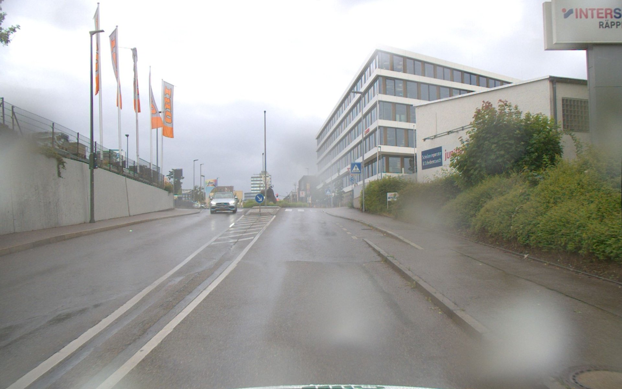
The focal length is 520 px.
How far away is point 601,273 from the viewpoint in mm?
8134

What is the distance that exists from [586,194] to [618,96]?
5460 millimetres

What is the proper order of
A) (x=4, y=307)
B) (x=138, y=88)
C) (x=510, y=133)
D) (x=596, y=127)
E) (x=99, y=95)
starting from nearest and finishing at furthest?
(x=4, y=307) < (x=596, y=127) < (x=510, y=133) < (x=99, y=95) < (x=138, y=88)

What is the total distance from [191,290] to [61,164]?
1433 centimetres

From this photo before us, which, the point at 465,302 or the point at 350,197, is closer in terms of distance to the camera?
the point at 465,302

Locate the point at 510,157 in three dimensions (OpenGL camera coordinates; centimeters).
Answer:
(651, 107, -1751)

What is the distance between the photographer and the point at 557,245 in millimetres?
9920

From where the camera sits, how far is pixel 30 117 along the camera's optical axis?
18.4 m

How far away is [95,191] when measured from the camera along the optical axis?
75.1 ft

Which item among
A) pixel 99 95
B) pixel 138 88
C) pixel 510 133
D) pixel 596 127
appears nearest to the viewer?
pixel 596 127

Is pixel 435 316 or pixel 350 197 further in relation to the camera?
pixel 350 197

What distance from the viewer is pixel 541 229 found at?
1065 centimetres

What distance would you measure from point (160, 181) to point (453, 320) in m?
36.9

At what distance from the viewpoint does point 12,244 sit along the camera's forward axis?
1353 cm

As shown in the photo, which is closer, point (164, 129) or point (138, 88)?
point (138, 88)

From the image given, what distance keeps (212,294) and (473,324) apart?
3998 mm

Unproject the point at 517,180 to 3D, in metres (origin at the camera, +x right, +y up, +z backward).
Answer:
(5.84, 0.30, -15.17)

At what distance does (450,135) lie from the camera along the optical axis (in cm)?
2729

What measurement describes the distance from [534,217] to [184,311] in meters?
7.76

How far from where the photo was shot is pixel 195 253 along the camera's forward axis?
1327cm

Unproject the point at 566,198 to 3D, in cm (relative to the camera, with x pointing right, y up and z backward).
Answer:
(503, -14, -1053)

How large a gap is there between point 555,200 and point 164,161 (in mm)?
36119

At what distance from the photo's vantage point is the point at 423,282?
27.4 ft
